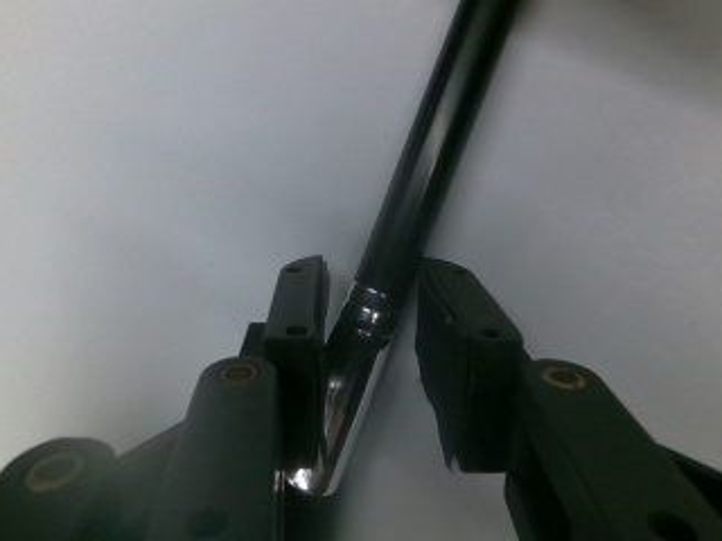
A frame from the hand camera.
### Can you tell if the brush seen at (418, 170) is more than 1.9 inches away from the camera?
yes

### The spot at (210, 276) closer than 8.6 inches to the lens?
yes

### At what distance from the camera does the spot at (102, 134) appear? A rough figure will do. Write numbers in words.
five inches

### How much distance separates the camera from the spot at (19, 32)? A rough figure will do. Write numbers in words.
five inches

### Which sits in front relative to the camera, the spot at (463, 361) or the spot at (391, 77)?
the spot at (463, 361)

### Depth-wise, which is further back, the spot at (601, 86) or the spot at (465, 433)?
the spot at (601, 86)

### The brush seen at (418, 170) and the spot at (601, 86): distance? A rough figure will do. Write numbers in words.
two inches

